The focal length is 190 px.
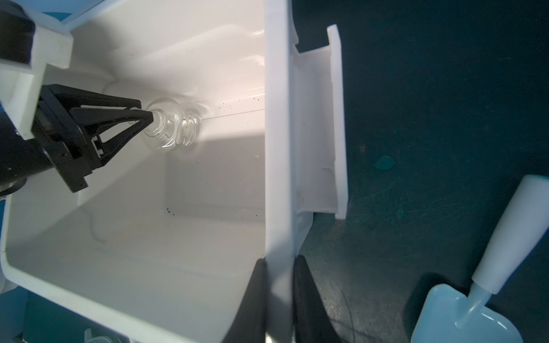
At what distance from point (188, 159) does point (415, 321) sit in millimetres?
367

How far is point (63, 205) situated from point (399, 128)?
1.373 ft

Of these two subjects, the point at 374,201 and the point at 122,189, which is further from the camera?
the point at 122,189

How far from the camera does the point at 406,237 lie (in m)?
0.211

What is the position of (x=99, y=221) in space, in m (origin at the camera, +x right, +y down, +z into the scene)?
(-0.244, 0.084, 0.264)

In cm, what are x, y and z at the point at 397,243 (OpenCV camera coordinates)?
(13.4, 9.1, 21.4)

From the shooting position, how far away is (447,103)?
0.680 feet

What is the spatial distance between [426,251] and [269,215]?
20.8cm

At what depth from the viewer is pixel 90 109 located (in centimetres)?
18.4

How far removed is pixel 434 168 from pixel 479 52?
12.2 cm

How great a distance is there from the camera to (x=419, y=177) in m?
0.212

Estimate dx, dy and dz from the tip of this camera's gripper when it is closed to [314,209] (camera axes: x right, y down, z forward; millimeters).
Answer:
(22, -23, 12)

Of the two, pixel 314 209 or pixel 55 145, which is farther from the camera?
pixel 55 145

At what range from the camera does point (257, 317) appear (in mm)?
61

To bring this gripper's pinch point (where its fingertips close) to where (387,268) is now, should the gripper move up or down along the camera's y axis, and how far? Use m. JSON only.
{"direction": "down", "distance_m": 0.067}

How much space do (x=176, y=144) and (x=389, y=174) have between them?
33.7 centimetres

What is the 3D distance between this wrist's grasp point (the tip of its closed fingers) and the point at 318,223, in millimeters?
166

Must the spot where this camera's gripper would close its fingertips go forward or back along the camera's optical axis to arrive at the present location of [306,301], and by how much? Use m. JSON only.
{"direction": "back", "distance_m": 0.029}

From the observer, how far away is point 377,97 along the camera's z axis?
0.768ft

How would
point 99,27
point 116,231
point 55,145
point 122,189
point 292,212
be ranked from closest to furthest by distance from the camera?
point 292,212 → point 55,145 → point 99,27 → point 116,231 → point 122,189

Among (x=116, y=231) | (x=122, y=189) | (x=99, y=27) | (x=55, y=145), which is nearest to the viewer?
(x=55, y=145)

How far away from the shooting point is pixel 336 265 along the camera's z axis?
236mm

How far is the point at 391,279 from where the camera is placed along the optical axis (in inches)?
8.39

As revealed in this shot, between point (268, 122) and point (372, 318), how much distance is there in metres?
0.249

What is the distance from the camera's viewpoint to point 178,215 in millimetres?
335

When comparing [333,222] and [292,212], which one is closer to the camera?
[292,212]

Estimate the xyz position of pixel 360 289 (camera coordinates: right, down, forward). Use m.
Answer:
(0.098, 0.144, 0.224)
